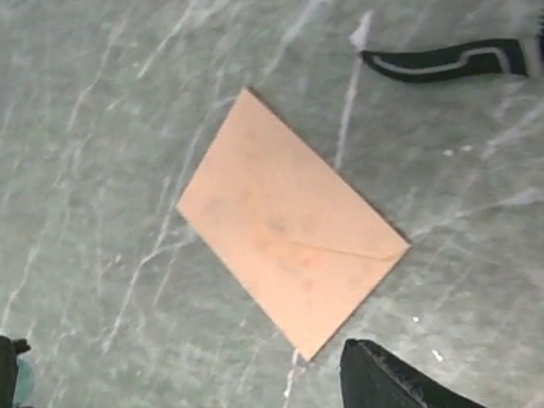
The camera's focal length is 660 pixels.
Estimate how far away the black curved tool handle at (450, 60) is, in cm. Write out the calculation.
True size: about 9.5 cm
Edge pixels: (369, 65), (541, 55)
Apparent size = sqrt((541 - 369)^2 + (65 - 55)^2) = 172 px
Depth = focal length * true size / apparent size = 660 * 9.5 / 172 = 36.5 cm
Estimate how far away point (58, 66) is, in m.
0.598
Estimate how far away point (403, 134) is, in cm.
39.3
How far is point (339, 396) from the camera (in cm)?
44.9
